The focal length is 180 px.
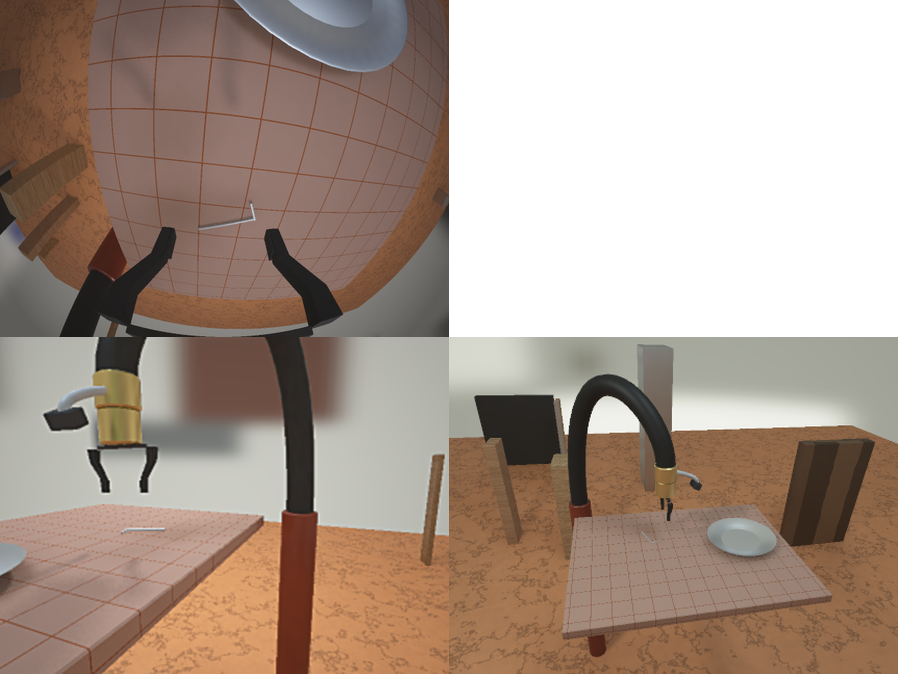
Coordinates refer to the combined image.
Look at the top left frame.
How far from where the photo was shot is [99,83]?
0.515 feet

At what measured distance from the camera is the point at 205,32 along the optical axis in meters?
0.14

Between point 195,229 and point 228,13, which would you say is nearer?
point 228,13

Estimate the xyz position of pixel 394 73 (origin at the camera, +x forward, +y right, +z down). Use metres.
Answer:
(0.136, 0.223, -0.125)

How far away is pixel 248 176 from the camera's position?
8.10 inches

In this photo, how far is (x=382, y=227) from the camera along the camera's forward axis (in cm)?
25.2

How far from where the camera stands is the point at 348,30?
4.74 inches

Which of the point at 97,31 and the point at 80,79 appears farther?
the point at 80,79

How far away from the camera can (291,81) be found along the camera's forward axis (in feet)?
0.52

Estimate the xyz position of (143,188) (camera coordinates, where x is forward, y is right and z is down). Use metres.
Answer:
(0.217, -0.105, 0.026)

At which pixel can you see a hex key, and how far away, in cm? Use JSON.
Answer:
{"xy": [233, 222], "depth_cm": 23.4}

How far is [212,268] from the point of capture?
11.41 inches

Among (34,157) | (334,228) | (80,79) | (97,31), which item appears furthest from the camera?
(34,157)

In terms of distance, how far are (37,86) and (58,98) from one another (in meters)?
0.38

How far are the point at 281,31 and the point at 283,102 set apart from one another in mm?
72

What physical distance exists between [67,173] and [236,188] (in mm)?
1402

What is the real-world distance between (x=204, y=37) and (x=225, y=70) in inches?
1.58

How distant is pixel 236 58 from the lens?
0.15 m
